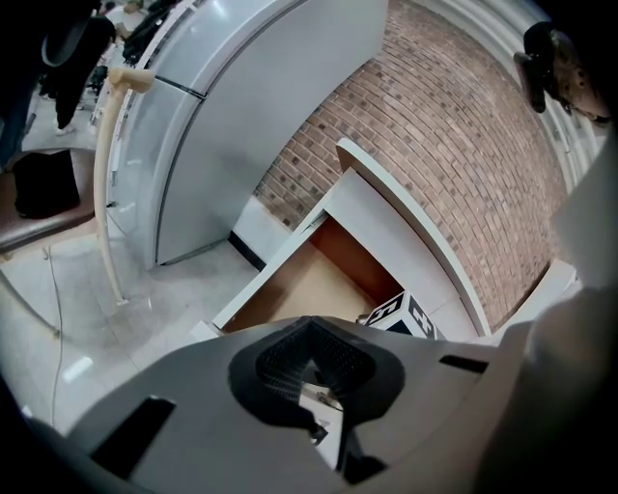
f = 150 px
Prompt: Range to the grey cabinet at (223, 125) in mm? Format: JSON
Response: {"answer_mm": 317}

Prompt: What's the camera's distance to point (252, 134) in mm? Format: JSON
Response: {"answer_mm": 438}

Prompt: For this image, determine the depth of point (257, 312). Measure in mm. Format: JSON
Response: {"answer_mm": 245}

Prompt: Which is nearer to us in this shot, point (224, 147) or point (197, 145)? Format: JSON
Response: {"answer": "point (197, 145)"}

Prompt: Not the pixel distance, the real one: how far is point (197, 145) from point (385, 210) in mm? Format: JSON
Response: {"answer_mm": 496}

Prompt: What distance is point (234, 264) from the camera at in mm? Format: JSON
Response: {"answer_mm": 820}

